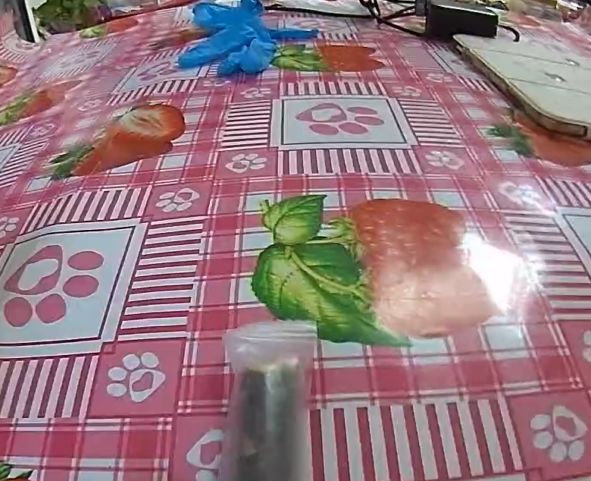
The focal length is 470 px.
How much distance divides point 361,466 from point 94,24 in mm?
2155

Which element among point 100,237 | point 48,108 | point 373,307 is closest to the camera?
point 373,307

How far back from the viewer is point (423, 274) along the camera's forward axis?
0.531 feet

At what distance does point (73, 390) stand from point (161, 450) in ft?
0.129

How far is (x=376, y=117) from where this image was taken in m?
0.264

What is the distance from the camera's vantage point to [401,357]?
0.135 m

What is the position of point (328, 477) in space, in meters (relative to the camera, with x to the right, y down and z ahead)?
(0.008, 0.059, 0.107)

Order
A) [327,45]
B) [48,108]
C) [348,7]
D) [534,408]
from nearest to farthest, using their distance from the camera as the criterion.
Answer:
1. [534,408]
2. [48,108]
3. [327,45]
4. [348,7]

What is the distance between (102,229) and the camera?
194 millimetres

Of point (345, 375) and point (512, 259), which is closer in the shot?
point (345, 375)

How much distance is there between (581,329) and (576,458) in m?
0.051

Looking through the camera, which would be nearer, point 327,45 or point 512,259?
point 512,259

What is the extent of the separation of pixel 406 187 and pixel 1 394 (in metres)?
0.183

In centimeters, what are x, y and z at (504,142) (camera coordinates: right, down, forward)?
(11.4, -6.1, 24.2)

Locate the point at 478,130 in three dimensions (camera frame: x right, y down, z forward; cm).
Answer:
(10.3, -6.8, 25.2)

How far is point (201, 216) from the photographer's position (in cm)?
19.4

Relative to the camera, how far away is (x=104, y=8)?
5.876ft

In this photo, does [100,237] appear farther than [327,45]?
No

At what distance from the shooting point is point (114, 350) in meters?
0.142

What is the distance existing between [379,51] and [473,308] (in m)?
0.286

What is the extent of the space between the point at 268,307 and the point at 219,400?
37 mm

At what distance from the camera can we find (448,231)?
0.180m

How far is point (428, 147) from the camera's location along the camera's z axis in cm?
23.5
